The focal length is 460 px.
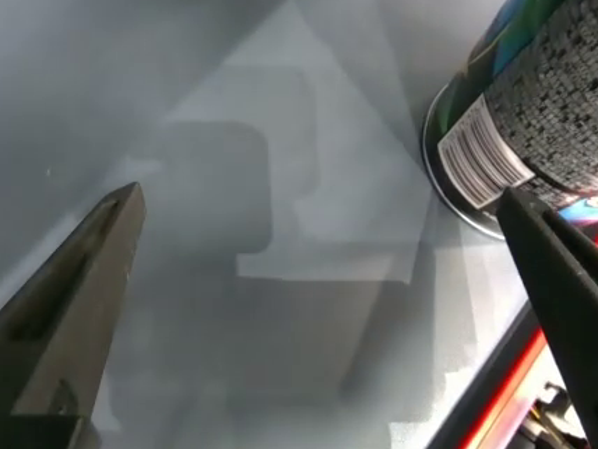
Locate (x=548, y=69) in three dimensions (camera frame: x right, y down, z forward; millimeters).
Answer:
(51, -32, 95)

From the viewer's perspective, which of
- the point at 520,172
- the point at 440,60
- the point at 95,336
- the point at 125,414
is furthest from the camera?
the point at 440,60

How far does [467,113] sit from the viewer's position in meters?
0.130

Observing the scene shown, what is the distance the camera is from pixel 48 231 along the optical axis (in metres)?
0.160

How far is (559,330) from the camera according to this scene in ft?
0.331

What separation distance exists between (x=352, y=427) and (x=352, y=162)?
0.291ft

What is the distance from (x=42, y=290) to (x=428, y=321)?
0.375ft

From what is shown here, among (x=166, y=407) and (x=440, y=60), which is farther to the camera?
(x=440, y=60)

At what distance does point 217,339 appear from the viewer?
151 mm

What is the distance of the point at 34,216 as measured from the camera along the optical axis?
16.1cm

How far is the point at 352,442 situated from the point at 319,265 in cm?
5.6

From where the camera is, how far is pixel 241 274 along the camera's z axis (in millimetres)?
156

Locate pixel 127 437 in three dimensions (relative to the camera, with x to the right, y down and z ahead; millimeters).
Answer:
(-54, 66, 142)

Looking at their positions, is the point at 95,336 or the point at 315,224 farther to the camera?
the point at 315,224

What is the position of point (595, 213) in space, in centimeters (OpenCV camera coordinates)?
(8.0, -0.3, 12.5)

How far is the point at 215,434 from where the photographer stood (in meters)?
0.143

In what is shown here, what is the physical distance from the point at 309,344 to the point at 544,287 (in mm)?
73

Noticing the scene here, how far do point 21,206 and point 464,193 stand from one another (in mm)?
153

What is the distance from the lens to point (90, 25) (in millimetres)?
181

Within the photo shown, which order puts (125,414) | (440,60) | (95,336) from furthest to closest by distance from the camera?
1. (440,60)
2. (125,414)
3. (95,336)

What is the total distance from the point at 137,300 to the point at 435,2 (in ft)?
0.534

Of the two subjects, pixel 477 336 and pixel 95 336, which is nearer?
pixel 95 336

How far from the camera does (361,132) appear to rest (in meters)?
0.171
